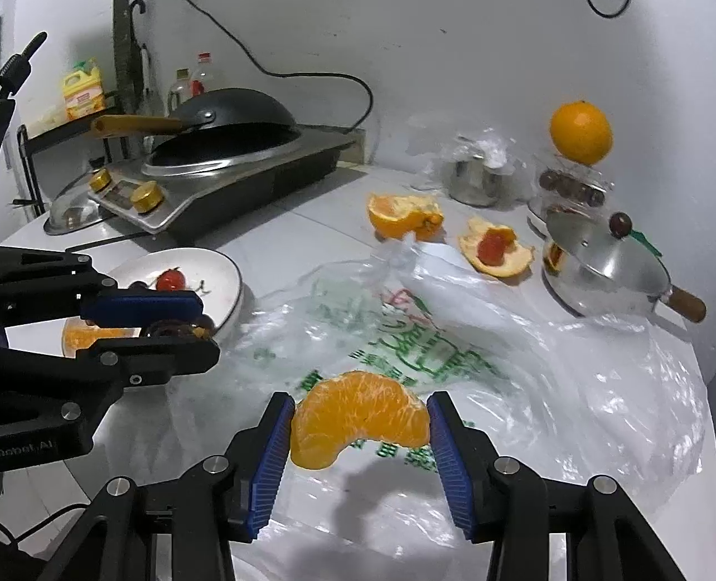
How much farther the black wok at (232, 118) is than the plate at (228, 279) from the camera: 19.5 cm.
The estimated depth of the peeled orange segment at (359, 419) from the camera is 11.6 cm.
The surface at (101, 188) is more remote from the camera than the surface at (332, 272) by 17.4 cm.
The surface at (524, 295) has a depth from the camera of 34.4 cm.
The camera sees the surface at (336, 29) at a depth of 56.1 cm.
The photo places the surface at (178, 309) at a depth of 14.8 cm.
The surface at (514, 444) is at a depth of 20.0 cm.
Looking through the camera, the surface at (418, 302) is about 23.3 cm away.
